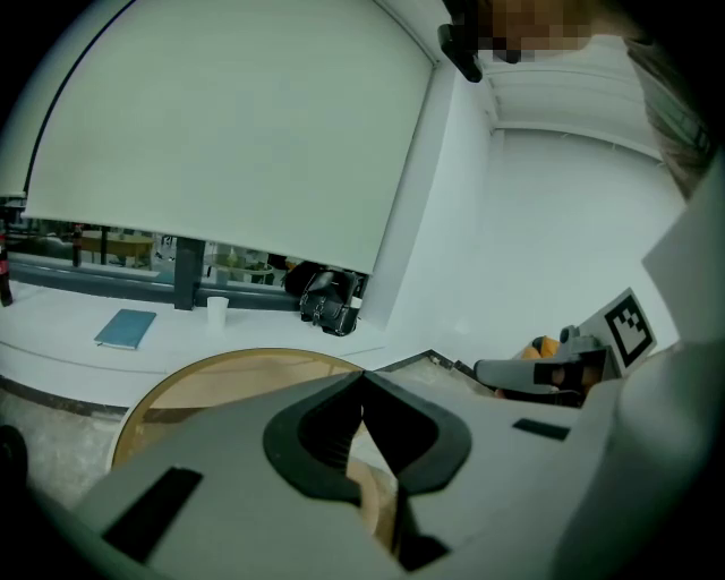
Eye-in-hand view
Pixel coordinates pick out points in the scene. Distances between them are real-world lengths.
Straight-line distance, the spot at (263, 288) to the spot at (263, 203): 50.7cm.
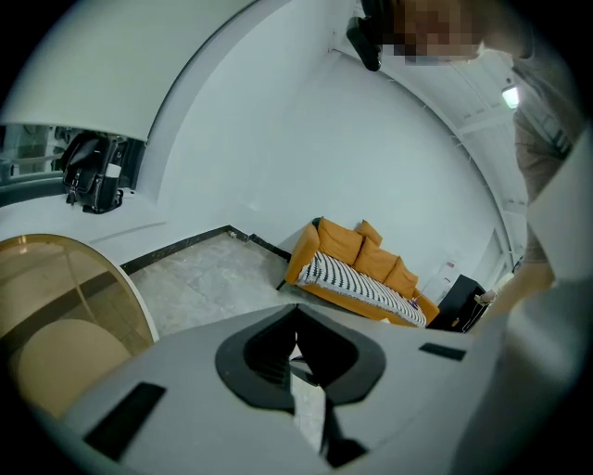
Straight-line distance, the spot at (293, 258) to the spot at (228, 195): 81.9cm.
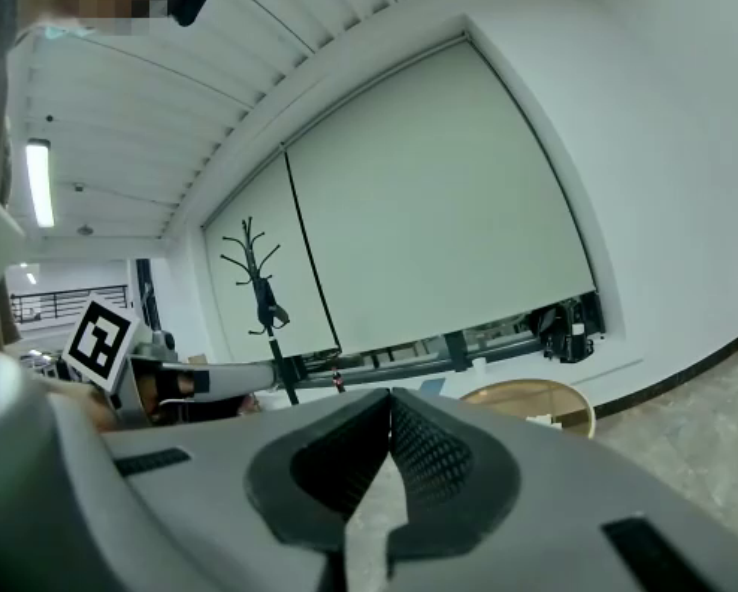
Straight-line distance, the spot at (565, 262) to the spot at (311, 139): 204.6cm.
